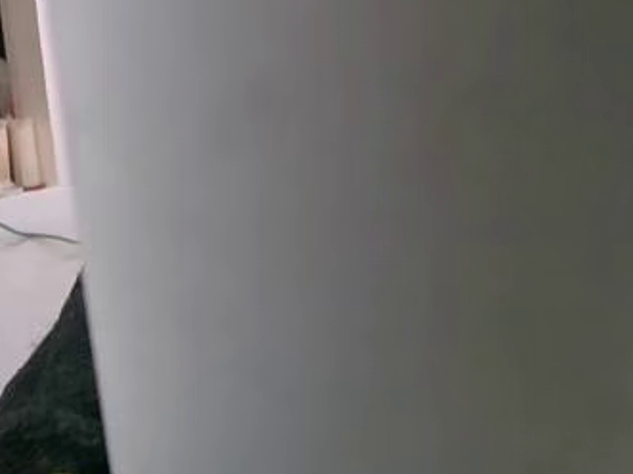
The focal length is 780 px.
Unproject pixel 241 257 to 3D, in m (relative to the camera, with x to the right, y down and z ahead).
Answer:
(-0.005, 0.001, 0.053)

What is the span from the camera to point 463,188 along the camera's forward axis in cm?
5.0

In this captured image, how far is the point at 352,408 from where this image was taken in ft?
0.186

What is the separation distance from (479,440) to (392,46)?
2.9 cm

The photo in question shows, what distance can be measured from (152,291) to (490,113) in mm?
27

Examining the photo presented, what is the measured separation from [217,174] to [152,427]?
2.3cm

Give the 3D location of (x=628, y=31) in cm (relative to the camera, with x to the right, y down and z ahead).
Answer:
(1.8, -1.2, 4.5)

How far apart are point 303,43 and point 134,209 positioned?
0.018 m

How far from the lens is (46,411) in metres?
0.072

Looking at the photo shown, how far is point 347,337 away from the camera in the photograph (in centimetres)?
5.4

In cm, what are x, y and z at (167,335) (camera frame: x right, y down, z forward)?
(-1.1, 0.7, 5.8)

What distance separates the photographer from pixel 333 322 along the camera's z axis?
54 millimetres

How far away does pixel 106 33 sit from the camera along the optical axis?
50 millimetres

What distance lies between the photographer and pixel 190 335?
5.7 centimetres

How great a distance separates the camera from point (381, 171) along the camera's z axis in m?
0.049

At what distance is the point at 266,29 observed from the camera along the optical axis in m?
0.046
